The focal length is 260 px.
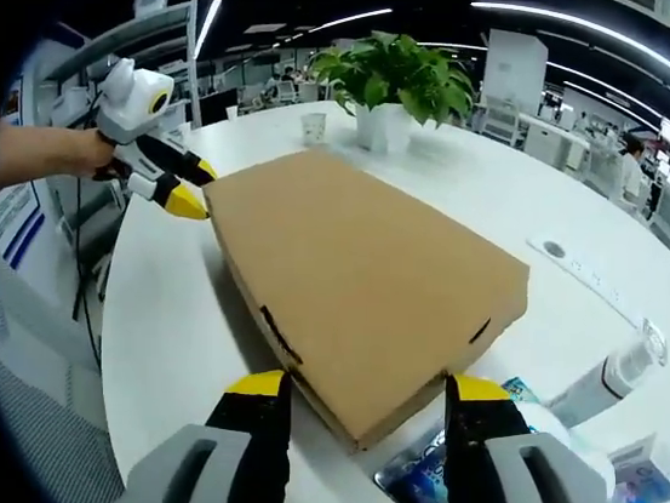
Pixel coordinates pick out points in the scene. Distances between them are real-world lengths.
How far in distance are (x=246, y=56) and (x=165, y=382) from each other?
6993 mm

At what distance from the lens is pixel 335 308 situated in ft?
0.39

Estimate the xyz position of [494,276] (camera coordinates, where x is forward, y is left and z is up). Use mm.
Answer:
(125, -91, -14)

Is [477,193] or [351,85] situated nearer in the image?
[477,193]

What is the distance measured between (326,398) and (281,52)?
23.288 feet

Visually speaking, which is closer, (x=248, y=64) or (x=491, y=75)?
(x=491, y=75)

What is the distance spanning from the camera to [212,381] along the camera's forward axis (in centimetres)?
18.1

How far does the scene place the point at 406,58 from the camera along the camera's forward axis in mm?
406

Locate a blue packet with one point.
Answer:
(422, 478)

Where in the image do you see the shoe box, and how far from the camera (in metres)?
(367, 274), 0.134 metres

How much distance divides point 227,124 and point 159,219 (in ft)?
3.23

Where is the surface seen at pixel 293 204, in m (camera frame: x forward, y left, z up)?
(0.201, 0.033, 0.038)

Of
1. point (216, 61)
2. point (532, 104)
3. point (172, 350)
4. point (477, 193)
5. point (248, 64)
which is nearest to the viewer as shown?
point (172, 350)

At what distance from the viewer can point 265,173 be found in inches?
10.23

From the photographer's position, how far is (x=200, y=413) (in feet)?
0.52

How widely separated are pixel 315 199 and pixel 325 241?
58mm

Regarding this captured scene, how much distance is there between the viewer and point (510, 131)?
7.270 ft

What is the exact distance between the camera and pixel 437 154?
59.2 centimetres

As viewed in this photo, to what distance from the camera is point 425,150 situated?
0.61 meters
